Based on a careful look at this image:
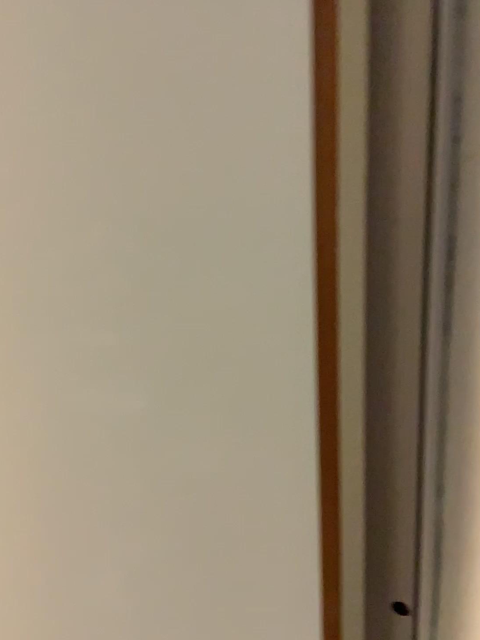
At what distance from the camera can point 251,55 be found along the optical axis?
1.35ft

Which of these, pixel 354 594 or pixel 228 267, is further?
pixel 354 594

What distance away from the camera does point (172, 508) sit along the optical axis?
20.0 inches

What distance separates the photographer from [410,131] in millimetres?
513

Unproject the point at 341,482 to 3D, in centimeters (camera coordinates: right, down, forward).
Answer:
(13, 21, 91)

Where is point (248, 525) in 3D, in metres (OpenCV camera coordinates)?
(0.01, 0.15, 0.52)

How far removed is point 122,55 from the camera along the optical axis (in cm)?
41

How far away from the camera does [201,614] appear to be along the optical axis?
0.54m

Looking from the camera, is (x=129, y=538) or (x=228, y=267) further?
(x=129, y=538)

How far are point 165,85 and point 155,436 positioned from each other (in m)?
0.23

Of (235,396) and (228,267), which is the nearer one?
(228,267)

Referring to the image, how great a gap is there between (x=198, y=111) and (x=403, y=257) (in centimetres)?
25

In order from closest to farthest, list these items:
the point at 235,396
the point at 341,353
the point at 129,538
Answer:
the point at 235,396 < the point at 129,538 < the point at 341,353

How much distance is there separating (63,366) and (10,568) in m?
0.17

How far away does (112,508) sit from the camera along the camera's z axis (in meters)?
0.51

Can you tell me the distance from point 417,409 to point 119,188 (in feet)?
0.96

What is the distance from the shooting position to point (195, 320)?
1.52ft

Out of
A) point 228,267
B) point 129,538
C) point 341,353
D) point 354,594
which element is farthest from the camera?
point 354,594

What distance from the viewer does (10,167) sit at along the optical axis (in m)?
0.42

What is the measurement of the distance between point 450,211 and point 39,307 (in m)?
0.28

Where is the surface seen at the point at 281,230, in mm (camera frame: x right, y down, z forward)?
(26, -57, 447)

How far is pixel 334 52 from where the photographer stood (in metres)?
0.50

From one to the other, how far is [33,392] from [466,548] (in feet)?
1.20
